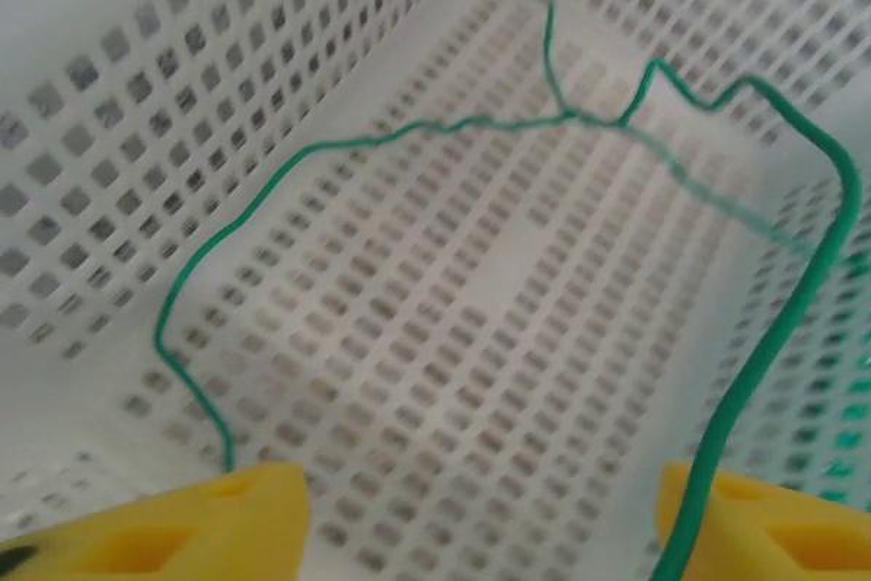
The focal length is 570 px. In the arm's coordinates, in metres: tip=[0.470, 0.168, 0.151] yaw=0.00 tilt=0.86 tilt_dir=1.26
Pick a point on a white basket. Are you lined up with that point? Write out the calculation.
White basket: at (477, 323)
Where the gripper would land if lowered straight down: (366, 493)
Offset right in the picture ~ 0.040 m
Offset up in the picture ~ 0.065 m
Picture right, in the arm's axes = (cos(yaw), sin(yaw)) = (cos(0.00), sin(0.00)) = (1.000, 0.000)
Picture up, in the arm's axes = (-sin(yaw), cos(yaw)) = (0.000, 1.000)
Move = offset right * picture right + offset up * picture up = 0.040 * (1.000, 0.000) + 0.065 * (0.000, 1.000) = (0.040, 0.065) m
New position = tip + move = (0.470, 0.168) + (0.040, 0.065) = (0.510, 0.233) m
Distance to move = sqrt(0.040**2 + 0.065**2) = 0.076 m
Lined up (within 0.02 m)? 0.076 >= 0.02, so no
